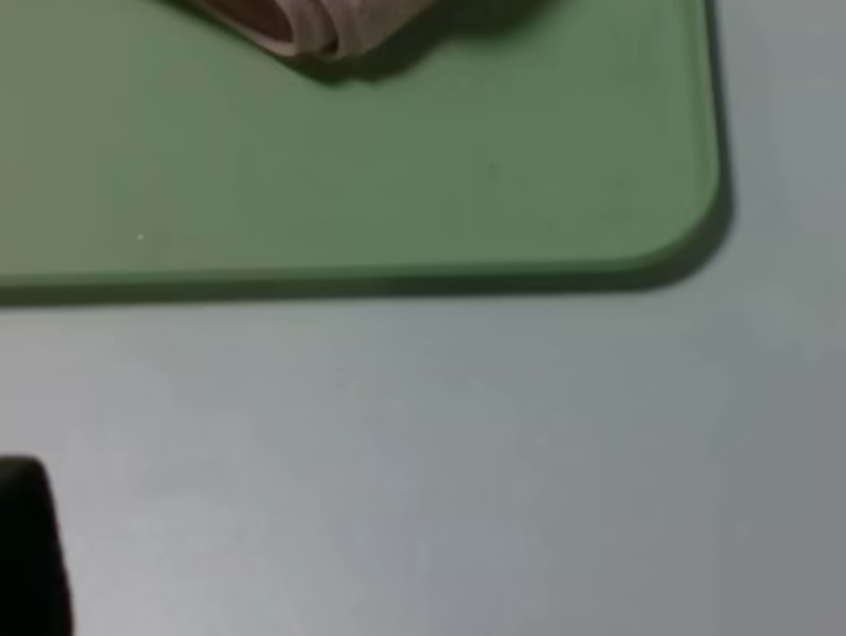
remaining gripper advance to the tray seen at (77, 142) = 28.1 centimetres.
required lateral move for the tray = Left.
